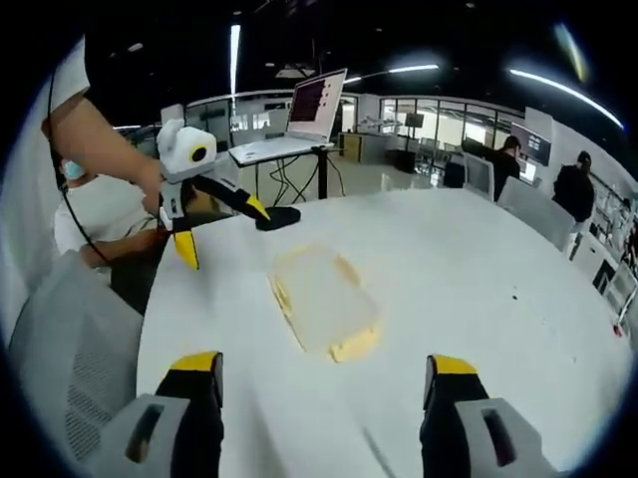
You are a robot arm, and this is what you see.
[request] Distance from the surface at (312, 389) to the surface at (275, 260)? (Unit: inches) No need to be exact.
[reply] 9
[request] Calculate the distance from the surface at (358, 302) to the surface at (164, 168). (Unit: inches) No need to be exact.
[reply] 13
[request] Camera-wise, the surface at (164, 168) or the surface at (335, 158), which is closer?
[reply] surface at (164, 168)
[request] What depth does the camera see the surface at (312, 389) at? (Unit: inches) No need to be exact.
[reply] 7
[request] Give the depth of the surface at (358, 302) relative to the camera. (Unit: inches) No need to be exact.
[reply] 11
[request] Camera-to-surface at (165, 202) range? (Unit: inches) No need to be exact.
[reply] 8
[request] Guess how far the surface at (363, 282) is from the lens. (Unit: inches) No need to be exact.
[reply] 12
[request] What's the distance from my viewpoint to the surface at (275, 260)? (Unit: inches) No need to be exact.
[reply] 14
